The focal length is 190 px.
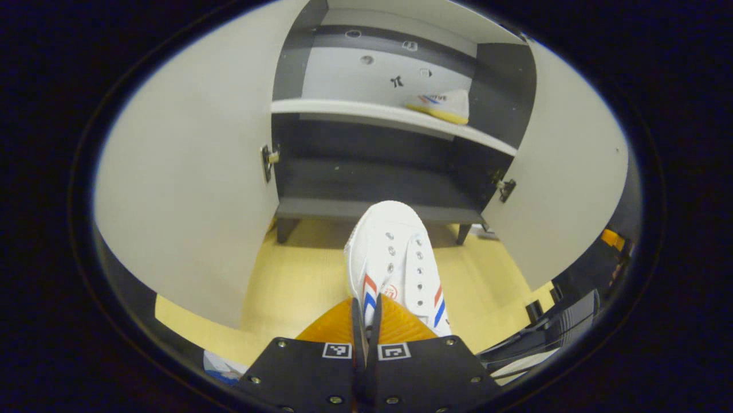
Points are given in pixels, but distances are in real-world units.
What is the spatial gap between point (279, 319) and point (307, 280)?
0.090 m

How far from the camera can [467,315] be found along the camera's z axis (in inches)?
9.14

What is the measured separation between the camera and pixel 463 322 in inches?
8.66

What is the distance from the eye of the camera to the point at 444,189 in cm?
36.1

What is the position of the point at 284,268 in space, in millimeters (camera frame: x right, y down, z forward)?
(-141, 115, 275)

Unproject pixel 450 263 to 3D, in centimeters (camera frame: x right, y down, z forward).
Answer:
(17.1, 12.5, 32.9)

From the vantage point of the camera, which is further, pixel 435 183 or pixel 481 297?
pixel 435 183

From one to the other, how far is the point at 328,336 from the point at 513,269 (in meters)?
0.469

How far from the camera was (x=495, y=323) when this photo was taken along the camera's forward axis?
20.8 cm

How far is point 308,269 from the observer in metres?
0.284

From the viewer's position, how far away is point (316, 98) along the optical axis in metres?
0.272

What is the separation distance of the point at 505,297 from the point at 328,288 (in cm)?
35.9

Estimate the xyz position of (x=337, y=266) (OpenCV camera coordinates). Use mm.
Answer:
(-51, 112, 299)

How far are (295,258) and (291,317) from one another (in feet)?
0.399

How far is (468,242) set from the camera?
15.15 inches

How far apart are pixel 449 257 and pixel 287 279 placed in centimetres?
31.4

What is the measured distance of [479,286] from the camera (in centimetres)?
28.3

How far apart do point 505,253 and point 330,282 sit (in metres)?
0.431

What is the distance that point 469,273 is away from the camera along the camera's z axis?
0.311m
